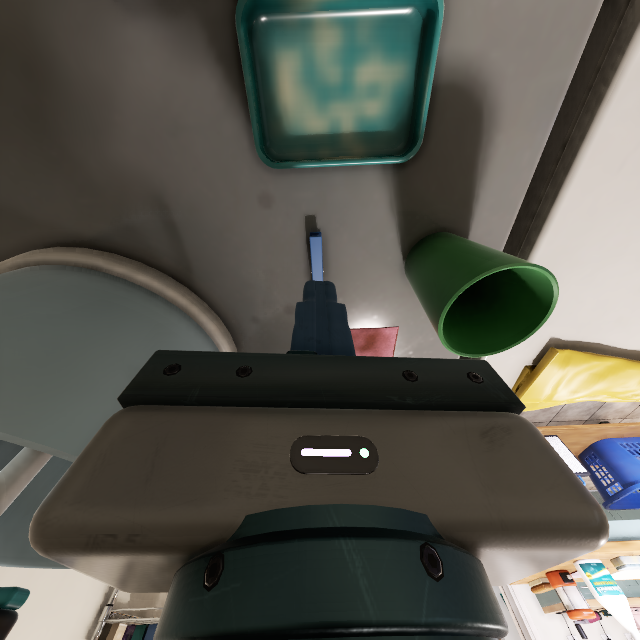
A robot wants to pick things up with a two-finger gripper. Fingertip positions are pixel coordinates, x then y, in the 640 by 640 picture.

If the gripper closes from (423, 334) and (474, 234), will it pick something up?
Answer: Yes

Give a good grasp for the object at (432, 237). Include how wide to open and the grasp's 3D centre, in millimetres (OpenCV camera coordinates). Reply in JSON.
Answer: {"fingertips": [[425, 331], [527, 247]], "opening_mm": 90, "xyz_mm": [118, -20, 185]}

